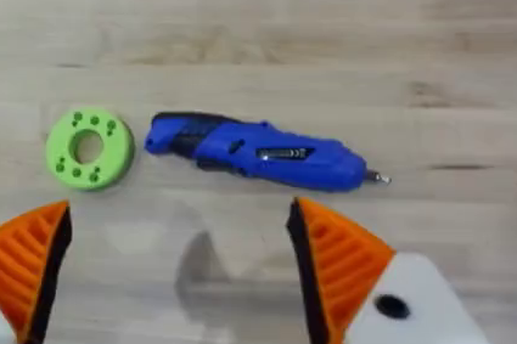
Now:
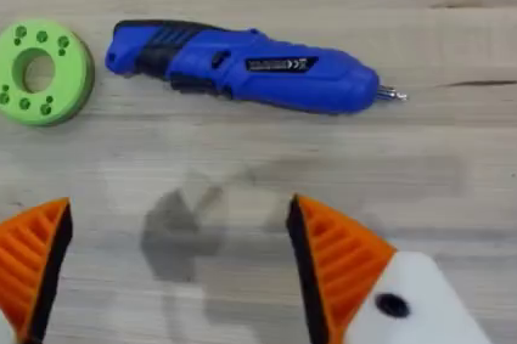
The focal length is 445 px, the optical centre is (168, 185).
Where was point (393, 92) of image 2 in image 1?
[378, 176]
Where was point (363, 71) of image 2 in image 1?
[353, 158]
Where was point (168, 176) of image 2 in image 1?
[194, 237]
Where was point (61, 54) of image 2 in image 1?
[109, 134]
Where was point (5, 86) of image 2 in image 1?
[61, 158]
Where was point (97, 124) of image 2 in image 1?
[136, 191]
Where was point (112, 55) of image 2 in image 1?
[150, 140]
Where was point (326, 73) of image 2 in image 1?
[322, 160]
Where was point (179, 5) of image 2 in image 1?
[206, 99]
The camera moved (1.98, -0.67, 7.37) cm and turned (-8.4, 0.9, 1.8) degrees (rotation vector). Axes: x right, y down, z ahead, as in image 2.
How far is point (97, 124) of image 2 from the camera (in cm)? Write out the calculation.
Match in image 1: (136, 191)
Lens distortion: small
Corrected for the turn = (136, 191) rotated by (8.4, -0.9, -1.8) degrees = (128, 127)
Shift in x = 128 - 97 = 31 px
Pixels from centre = 128 - 168 = -40 px
Depth = (focal length * move right - pixels from centre * move ahead) / shift = (445 * 1.98 - (-40) * 7.37) / 31 = (881.1 - (-294.8)) / 31 = 1175.9 / 31 = 37.9 cm
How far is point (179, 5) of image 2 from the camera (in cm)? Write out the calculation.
Match in image 1: (206, 99)
Lens distortion: small
Corrected for the turn = (206, 99) rotated by (8.4, -0.9, -1.8) degrees = (196, 28)
Shift in y = 28 - 5 = 23 px
Pixels from centre = 28 - 185 = -157 px
Depth = (focal length * move down - pixels from centre * move ahead) / shift = (445 * (-0.67) - (-157) * 7.37) / 23 = (-298.15 - (-1157.09)) / 23 = 858.94 / 23 = 37.3 cm
